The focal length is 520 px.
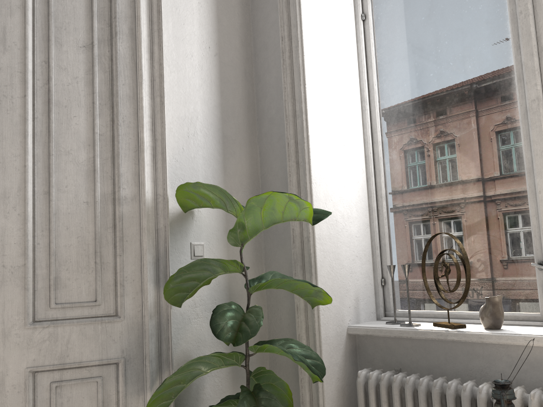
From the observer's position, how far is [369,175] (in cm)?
287

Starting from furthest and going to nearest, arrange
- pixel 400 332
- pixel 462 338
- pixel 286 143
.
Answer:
pixel 286 143, pixel 400 332, pixel 462 338

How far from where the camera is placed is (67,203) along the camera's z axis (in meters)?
2.21

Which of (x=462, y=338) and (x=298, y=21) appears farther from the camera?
(x=298, y=21)

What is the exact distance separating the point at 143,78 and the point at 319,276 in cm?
123

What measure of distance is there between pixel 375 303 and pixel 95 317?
4.69 ft

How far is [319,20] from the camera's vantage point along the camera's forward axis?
277 centimetres

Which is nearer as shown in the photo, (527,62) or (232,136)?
(527,62)

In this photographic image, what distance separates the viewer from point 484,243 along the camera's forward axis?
2443 mm

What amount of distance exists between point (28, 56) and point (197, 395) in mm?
1654

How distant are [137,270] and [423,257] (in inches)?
53.0

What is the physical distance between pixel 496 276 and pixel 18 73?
7.46 feet

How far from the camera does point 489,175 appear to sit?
96.3 inches

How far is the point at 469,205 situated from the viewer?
251cm

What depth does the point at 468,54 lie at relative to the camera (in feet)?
8.38

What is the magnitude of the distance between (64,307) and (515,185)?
2.03 meters

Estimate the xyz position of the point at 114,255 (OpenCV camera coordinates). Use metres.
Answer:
(-0.68, 0.22, 2.25)

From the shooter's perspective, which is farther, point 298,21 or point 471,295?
point 298,21

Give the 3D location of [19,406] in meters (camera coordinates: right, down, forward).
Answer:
(-0.99, 0.79, 2.03)

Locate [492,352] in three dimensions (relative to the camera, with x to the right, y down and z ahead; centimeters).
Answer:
(91, 61, 215)

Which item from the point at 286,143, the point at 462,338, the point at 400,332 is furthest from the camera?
the point at 286,143

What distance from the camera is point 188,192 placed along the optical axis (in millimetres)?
2331

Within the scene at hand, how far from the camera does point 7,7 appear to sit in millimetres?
2219
